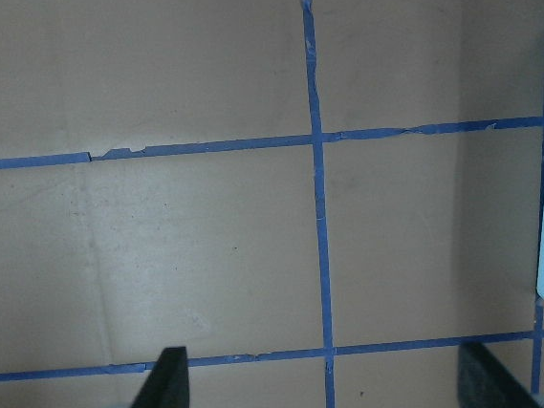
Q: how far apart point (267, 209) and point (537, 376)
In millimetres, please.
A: 370 millimetres.
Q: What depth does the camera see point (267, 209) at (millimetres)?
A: 467 millimetres.
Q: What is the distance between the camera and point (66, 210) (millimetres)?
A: 469 millimetres.
